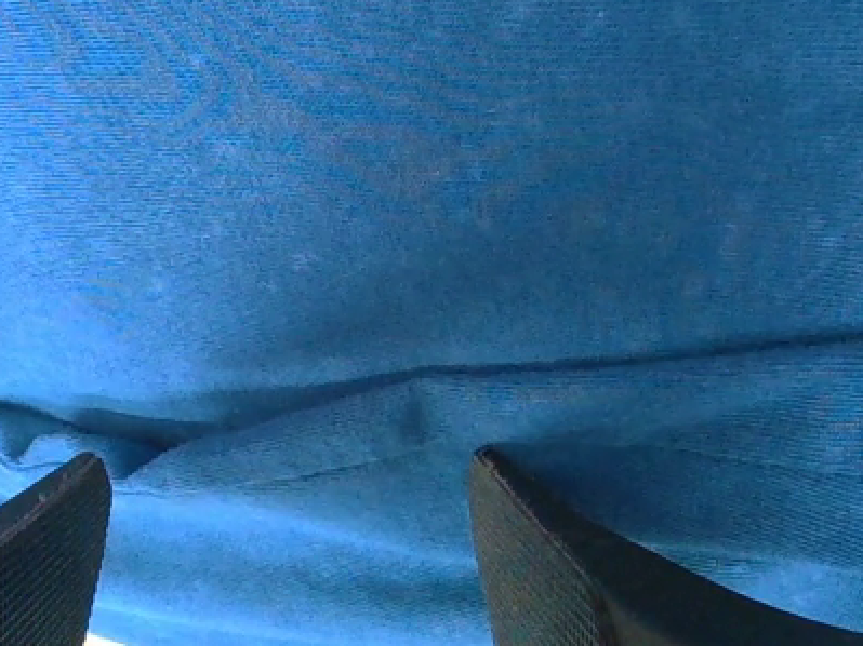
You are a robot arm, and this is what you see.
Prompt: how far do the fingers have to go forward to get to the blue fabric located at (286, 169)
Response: Approximately 0.017 metres.

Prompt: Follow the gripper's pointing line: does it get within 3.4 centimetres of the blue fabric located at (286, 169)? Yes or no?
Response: No.

